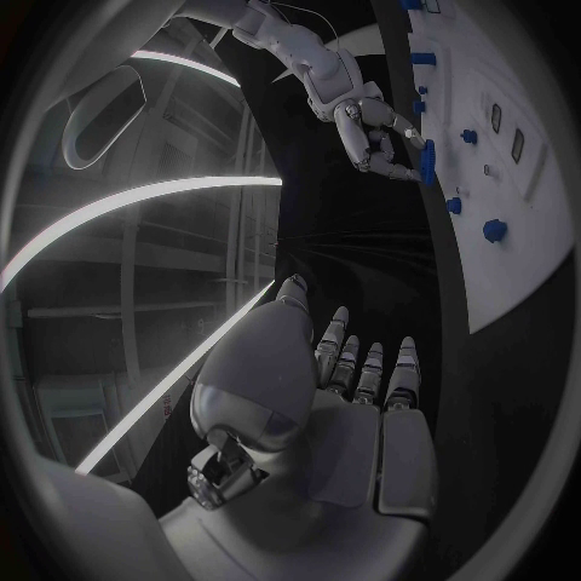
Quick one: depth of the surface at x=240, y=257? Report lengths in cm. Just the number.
226.2
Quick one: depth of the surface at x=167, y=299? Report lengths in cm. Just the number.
182.1
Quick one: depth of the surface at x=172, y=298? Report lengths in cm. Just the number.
187.1
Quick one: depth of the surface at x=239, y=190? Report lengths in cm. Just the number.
225.6
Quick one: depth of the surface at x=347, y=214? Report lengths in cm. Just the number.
118.2
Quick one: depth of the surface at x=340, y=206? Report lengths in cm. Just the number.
119.7
